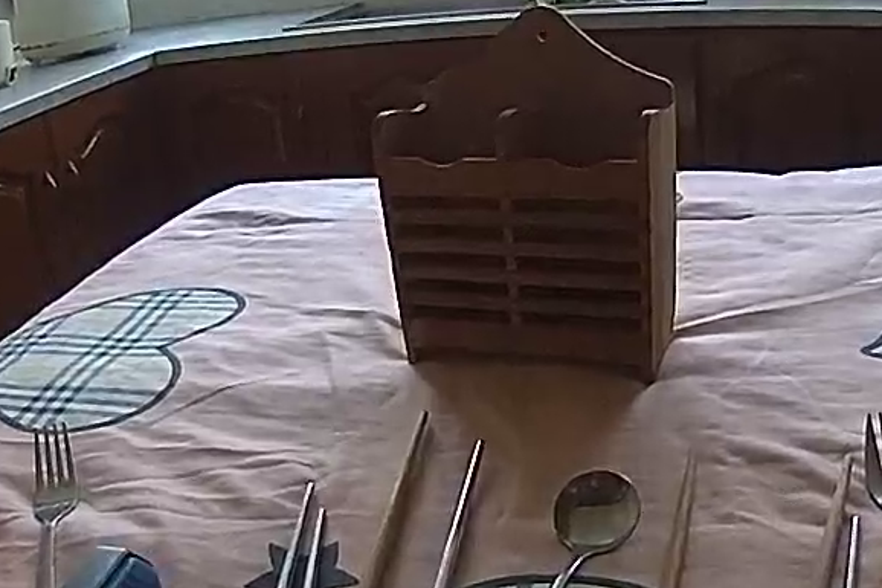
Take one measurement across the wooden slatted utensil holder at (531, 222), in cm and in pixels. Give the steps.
True size: about 19.4 cm
Opposite edges: (520, 364), (527, 8)
Size in pixels = sqrt((527 - 520)^2 + (364 - 8)^2) = 356 px
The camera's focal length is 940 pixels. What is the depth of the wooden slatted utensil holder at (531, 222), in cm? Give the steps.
Distance = focal length * true size / size in pixels = 940 * 19.4 / 356 = 51.2 cm
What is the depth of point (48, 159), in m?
1.414
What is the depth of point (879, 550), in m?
0.337
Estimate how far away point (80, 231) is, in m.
1.513
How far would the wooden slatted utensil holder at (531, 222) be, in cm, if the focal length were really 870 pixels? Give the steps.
Distance = focal length * true size / size in pixels = 870 * 19.4 / 356 = 47.4 cm
